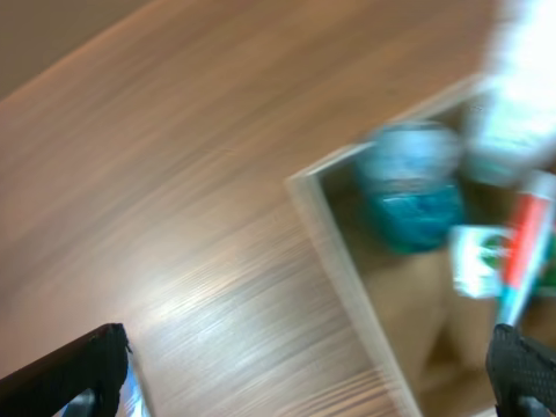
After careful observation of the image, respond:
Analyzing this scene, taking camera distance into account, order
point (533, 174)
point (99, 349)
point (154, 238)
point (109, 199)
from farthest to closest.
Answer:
point (109, 199), point (154, 238), point (533, 174), point (99, 349)

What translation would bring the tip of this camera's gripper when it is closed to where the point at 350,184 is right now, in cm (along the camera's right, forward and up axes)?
(5.7, 23.5, 5.5)

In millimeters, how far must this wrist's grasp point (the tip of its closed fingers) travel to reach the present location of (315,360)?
261

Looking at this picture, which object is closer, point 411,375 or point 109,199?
point 411,375

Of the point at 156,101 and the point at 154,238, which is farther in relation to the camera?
the point at 156,101

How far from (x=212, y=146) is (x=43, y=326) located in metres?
0.274

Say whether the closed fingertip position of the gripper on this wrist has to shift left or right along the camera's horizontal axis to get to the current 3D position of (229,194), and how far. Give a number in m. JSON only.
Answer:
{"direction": "left", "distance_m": 0.056}

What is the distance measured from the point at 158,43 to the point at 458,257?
417 millimetres

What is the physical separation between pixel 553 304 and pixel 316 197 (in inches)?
8.23

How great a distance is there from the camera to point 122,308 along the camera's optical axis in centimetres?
40.8

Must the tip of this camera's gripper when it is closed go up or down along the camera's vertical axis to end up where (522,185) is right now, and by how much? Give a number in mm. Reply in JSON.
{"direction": "up", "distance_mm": 53}

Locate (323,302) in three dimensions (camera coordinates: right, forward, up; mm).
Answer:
(42, 342, -86)

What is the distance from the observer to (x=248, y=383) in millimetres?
349

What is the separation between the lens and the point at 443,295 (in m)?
0.310

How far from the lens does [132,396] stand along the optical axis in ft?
1.256

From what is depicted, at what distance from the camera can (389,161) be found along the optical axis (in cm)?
26.5

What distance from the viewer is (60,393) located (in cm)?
7.5

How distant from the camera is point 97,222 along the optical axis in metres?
0.442

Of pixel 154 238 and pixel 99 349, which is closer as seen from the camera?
pixel 99 349

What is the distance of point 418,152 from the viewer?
260 mm

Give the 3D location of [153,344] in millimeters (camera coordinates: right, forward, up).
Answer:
(-124, 388, -137)

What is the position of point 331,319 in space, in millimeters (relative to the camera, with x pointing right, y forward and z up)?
(49, 337, -100)

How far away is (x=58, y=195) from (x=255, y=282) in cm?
27.4

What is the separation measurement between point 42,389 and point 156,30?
1.601ft

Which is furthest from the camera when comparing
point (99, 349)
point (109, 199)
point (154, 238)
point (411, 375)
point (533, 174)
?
point (109, 199)

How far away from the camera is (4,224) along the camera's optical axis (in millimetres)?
488

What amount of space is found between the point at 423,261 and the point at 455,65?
0.192 metres
